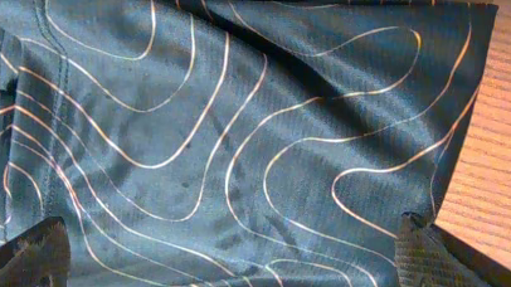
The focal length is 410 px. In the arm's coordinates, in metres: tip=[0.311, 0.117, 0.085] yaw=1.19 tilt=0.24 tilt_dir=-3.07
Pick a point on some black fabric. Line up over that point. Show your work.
Black fabric: pixel (203, 106)
Where the gripper would land: (251, 135)
Gap right in the image ≈ -0.021 m
Gap up in the image ≈ 0.012 m
Image right, in the arm's axes = (cos(yaw), sin(yaw)) = (cos(1.19), sin(1.19)) = (0.372, 0.928)
Image up, in the arm's axes = (-sin(yaw), cos(yaw)) = (-0.928, 0.372)
Move = gap right · image right + gap up · image up = -0.021 · (0.372, 0.928) + 0.012 · (-0.928, 0.372) = (-0.019, -0.015) m
New position = tip + move = (0.311, 0.117) + (-0.019, -0.015) = (0.292, 0.102) m
Distance to move = √((-0.019)² + (-0.015)²) = 0.024 m
Lined up already (within 0.02 m)? 0.024 ≥ 0.02, so no
